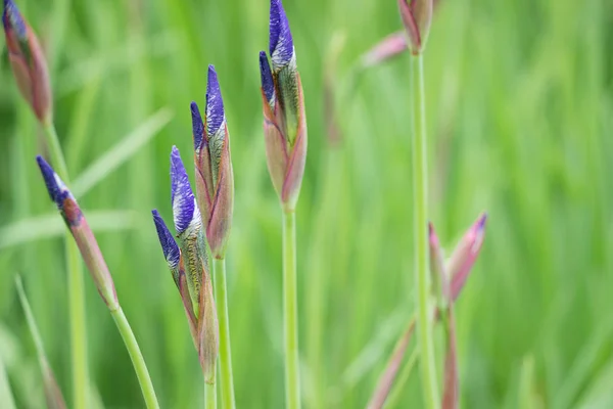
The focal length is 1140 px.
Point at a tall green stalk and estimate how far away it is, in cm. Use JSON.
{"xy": [423, 238], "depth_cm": 50.1}
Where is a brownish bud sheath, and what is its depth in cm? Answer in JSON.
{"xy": [80, 234], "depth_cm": 45.3}
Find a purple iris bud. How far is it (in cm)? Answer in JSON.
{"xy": [181, 193], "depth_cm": 43.9}
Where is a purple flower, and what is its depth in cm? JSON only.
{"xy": [214, 168], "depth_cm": 44.8}
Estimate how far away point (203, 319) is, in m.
0.443
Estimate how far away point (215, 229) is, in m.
0.454
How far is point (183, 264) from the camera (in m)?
0.441
